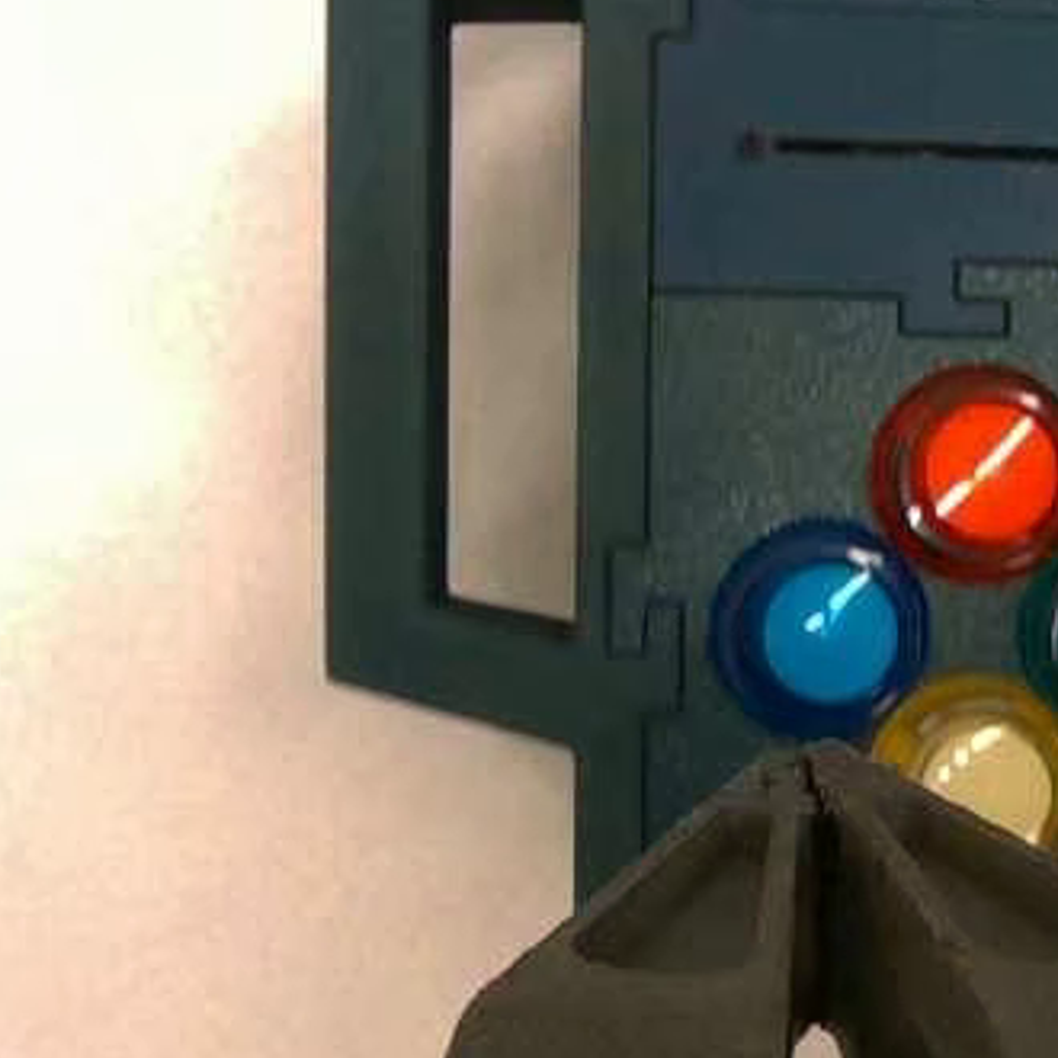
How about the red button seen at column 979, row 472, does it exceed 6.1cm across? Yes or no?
No.
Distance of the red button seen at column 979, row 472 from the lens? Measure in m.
0.200m.
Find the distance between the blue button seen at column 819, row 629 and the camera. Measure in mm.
Roughly 200mm from the viewpoint.
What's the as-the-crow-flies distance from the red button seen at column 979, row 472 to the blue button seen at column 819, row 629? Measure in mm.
Roughly 32mm in a straight line.
